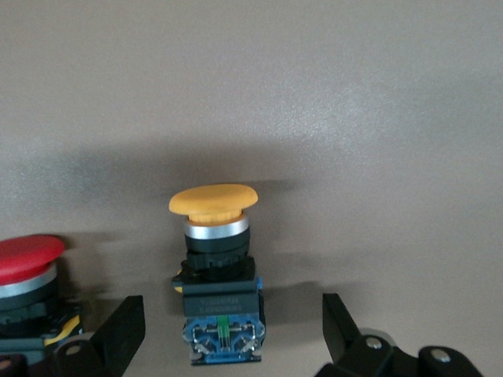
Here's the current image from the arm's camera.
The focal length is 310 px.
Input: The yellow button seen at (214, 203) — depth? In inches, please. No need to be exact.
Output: around 5 in
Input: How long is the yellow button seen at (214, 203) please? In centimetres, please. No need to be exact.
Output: around 4 cm
